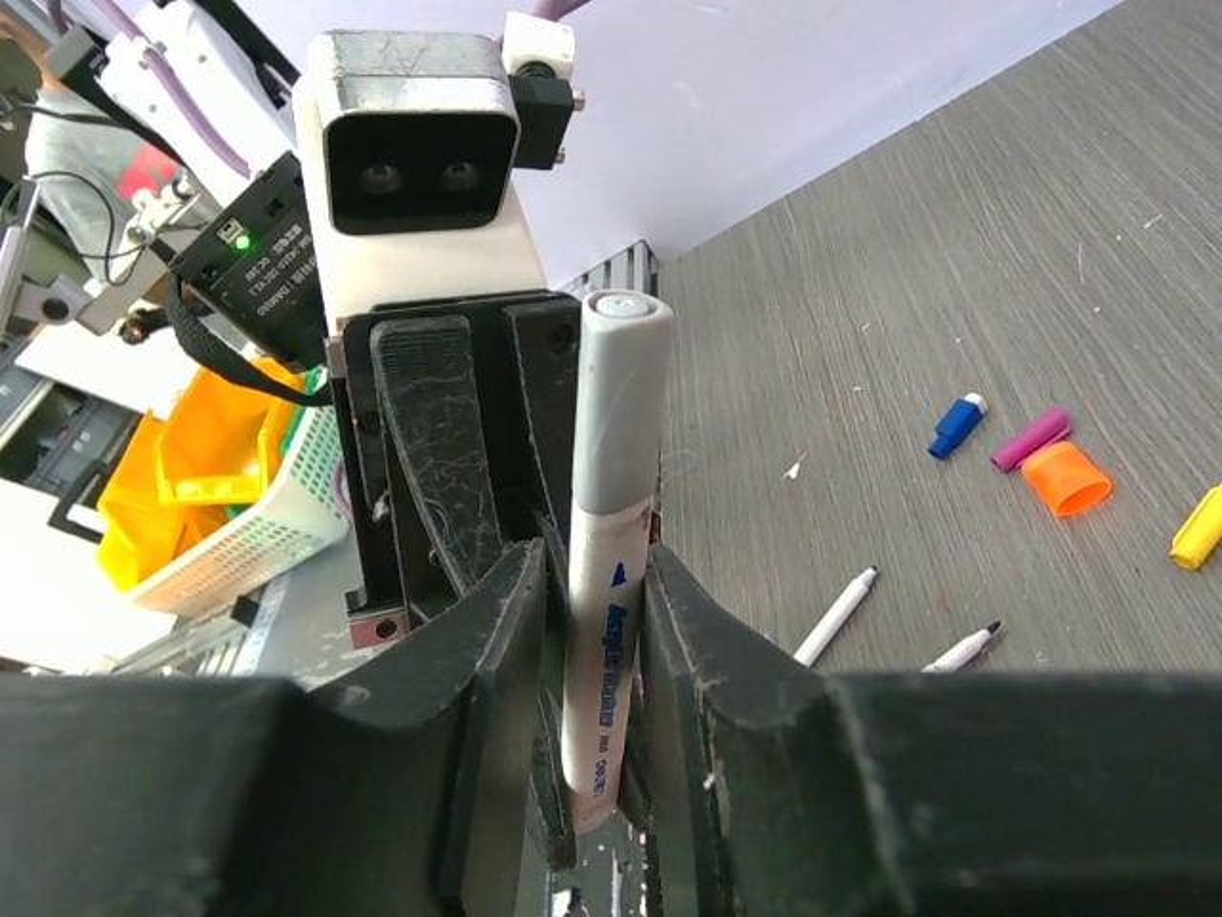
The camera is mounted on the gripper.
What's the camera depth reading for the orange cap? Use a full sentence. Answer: The z-distance from the camera to the orange cap is 13.8 in.
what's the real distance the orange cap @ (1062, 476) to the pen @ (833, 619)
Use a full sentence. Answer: The pen @ (833, 619) lies at a distance from the orange cap @ (1062, 476) of about 5.1 in.
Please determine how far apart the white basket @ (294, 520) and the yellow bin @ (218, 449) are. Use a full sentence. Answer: A straight line from the white basket @ (294, 520) to the yellow bin @ (218, 449) would be 6.6 in long.
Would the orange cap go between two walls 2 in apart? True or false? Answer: True.
